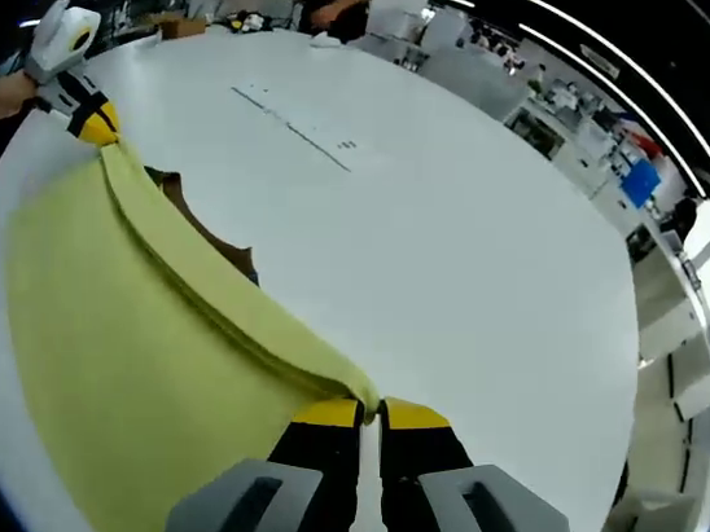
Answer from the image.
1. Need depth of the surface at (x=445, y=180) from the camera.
0.30m.
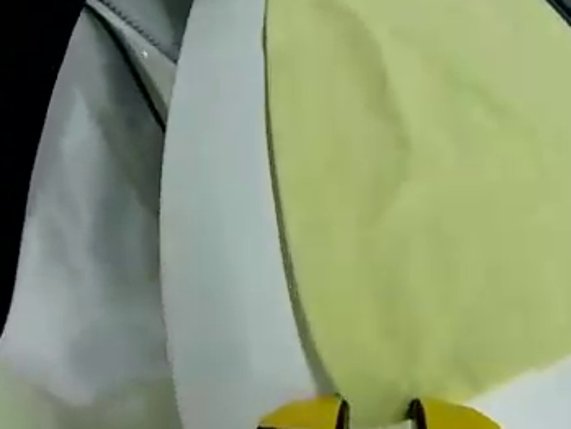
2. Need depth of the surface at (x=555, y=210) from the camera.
0.12m.
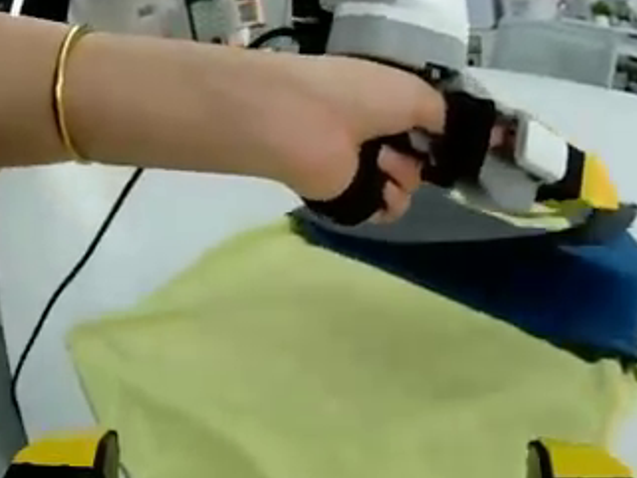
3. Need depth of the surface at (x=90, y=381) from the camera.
0.26m.
